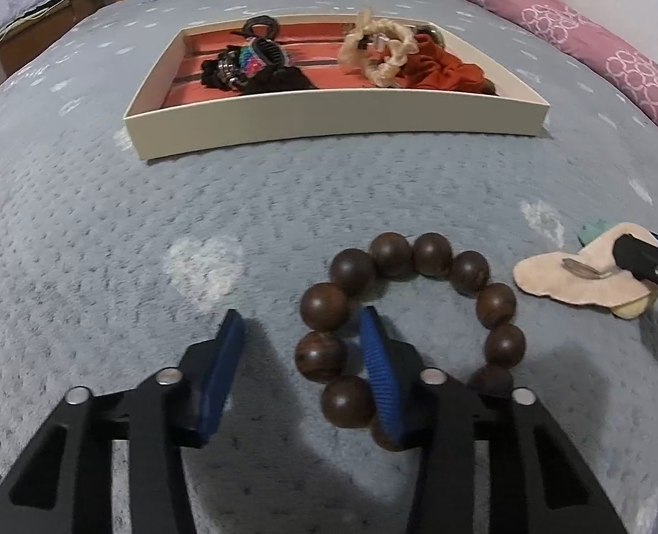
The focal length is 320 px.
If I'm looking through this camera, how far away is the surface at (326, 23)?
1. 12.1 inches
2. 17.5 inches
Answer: 1. 12.1 inches
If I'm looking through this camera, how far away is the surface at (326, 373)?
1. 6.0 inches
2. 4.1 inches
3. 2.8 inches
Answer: 2. 4.1 inches
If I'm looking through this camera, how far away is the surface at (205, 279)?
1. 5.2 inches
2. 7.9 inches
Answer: 1. 5.2 inches
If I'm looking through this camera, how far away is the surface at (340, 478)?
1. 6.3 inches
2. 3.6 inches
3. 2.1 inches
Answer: 2. 3.6 inches
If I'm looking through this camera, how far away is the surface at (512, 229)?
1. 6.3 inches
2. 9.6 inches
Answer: 1. 6.3 inches
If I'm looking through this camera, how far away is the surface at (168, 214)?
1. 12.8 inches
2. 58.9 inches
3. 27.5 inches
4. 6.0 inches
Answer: 4. 6.0 inches
